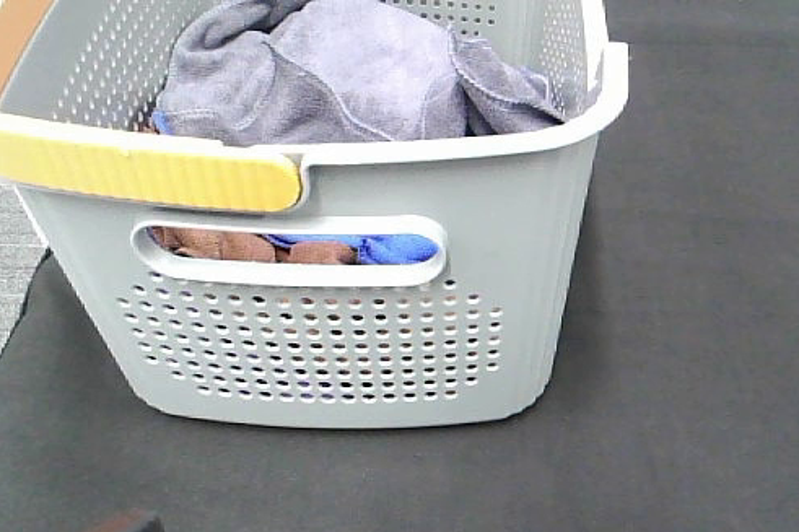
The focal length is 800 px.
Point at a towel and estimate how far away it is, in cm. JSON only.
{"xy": [345, 74], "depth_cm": 50.0}
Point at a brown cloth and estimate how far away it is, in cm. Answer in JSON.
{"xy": [231, 248], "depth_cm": 43.2}
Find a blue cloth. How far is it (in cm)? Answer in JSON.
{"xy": [397, 251], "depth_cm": 42.6}
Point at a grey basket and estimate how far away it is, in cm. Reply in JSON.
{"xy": [345, 344], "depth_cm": 36.5}
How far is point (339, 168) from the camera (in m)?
0.281
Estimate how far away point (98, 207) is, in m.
0.303
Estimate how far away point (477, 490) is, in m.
0.411
